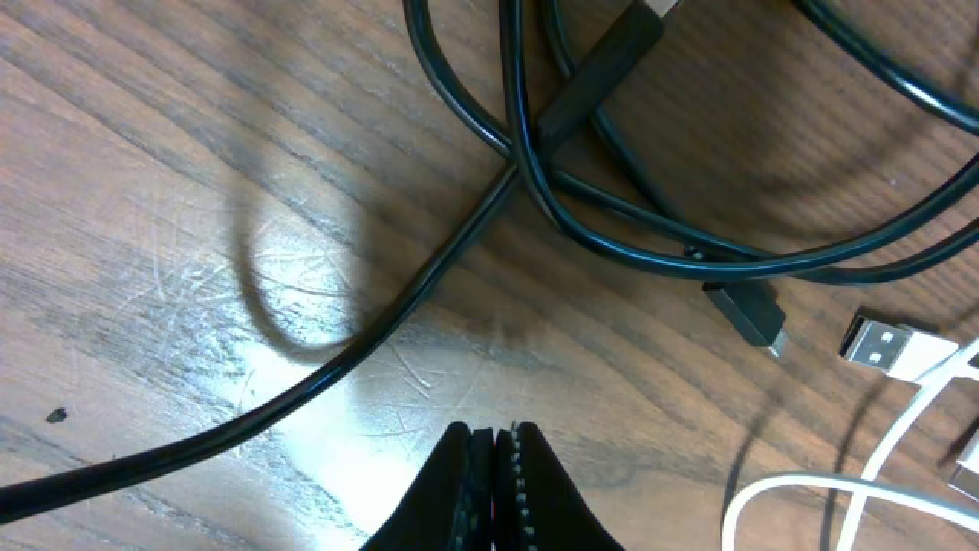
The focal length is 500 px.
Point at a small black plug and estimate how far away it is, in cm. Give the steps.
Location: (750, 312)
Edges: (734, 325), (773, 291)
Size in the image = √((773 - 734)² + (325 - 291)²) = 52 px
Physical size ≈ 1.3 cm
Depth = focal length · physical size / size in the image = 500 · 1.3 / 52 = 12.5 cm
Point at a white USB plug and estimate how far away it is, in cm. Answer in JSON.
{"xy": [887, 345], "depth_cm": 12.9}
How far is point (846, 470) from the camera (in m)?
0.14
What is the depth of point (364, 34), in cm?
10.2
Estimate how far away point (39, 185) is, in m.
0.10
